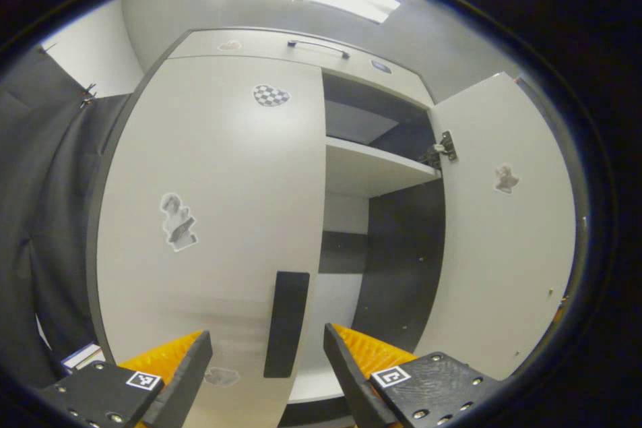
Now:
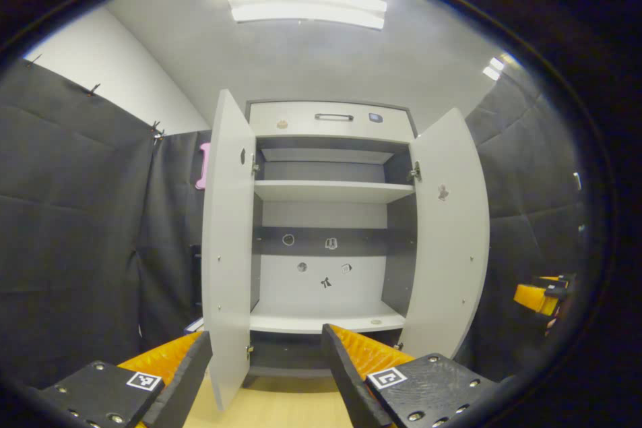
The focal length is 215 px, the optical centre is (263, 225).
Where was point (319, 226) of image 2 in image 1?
hidden
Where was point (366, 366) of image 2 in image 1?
on the gripper
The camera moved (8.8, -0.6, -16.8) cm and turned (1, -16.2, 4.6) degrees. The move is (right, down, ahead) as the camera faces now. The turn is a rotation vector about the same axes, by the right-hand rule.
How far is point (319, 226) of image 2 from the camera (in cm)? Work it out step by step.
In image 1: hidden, so can't triangulate
Estimated depth ≈ 75.7 cm
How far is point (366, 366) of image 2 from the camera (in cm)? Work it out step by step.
In image 1: it moves with the camera, so can't triangulate
Estimated depth ≈ 10.3 cm
